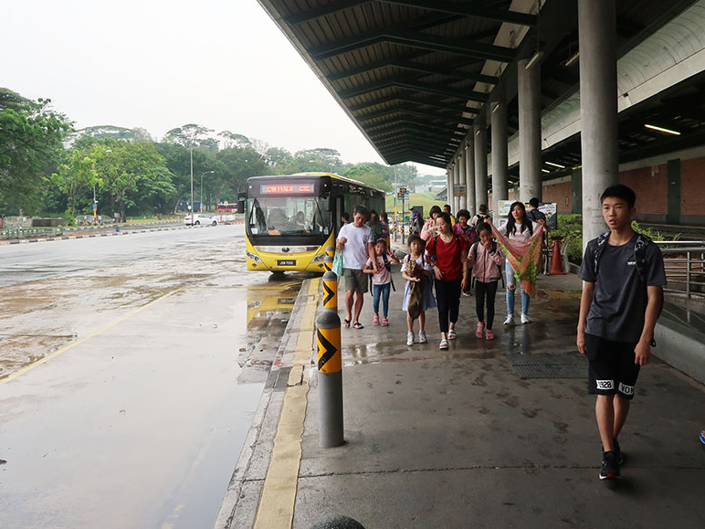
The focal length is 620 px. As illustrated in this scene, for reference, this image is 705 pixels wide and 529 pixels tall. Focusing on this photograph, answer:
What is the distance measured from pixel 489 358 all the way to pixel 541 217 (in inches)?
185

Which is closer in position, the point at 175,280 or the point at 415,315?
the point at 415,315

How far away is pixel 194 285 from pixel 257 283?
5.44 ft

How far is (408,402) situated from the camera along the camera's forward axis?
5.71 metres

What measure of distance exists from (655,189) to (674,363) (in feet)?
100

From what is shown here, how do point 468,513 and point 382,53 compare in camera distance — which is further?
point 382,53

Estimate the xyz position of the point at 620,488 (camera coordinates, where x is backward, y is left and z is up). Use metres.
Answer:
(-3.90, -1.69, -1.41)

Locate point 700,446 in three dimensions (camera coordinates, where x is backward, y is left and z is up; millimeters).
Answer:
(-4499, -2530, -1320)

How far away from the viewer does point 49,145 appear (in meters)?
45.0

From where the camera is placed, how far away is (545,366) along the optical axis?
687 centimetres

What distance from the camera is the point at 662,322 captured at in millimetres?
7085

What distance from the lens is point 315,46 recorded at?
1720 centimetres

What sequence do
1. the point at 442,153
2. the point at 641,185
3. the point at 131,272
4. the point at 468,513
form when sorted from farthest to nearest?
the point at 442,153, the point at 641,185, the point at 131,272, the point at 468,513

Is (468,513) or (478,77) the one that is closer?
(468,513)

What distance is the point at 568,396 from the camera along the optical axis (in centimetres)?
581

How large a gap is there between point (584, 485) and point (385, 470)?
1.29m

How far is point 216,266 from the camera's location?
21715mm

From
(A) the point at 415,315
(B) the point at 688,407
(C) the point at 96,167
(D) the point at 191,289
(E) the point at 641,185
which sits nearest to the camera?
(B) the point at 688,407

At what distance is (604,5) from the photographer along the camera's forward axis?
467 inches

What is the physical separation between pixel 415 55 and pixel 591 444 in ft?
60.3

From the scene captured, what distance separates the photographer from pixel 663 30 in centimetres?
1339

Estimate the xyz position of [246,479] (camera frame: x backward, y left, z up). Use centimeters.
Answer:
(-431, 74, -150)

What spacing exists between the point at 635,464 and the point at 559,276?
11.8 m
